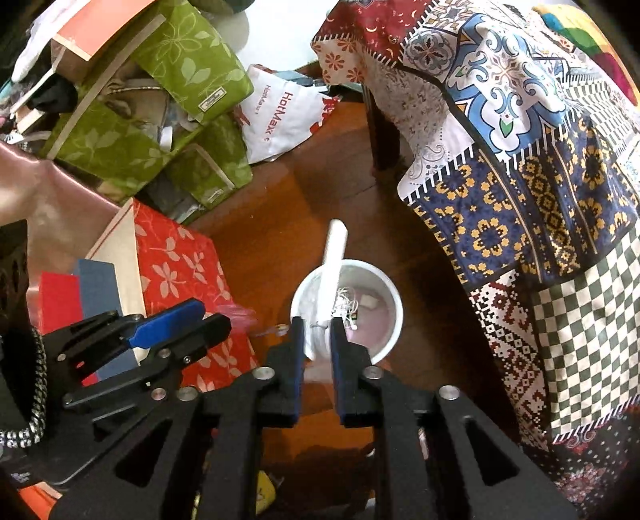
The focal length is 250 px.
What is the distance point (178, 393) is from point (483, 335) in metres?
0.617

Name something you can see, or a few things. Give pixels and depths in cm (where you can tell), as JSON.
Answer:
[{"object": "white pen", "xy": [331, 272], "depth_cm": 14.4}, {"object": "bin", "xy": [394, 320], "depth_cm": 38.1}, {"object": "charm", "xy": [239, 310]}, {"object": "white shopping bag", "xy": [279, 116], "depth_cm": 63.3}]

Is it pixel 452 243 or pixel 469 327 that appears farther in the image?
pixel 469 327

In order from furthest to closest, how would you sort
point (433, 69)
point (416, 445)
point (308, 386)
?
point (308, 386)
point (433, 69)
point (416, 445)

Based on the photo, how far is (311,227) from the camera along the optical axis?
2.176 feet

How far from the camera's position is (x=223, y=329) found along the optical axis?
138mm

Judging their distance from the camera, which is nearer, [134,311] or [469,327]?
[134,311]

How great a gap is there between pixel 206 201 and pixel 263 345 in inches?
18.97

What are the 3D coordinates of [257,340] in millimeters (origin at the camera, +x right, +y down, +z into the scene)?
(-149, 204, 632)

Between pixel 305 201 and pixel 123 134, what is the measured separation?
0.513 m

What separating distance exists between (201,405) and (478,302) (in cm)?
27.8

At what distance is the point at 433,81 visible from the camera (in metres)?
0.192

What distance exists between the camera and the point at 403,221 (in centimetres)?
59.4

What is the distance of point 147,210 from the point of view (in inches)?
18.52

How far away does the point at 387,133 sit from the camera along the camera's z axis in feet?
1.602

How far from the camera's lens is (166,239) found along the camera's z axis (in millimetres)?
501

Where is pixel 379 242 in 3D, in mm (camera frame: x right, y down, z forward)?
(167, -55, 601)

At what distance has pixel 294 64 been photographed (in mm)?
742
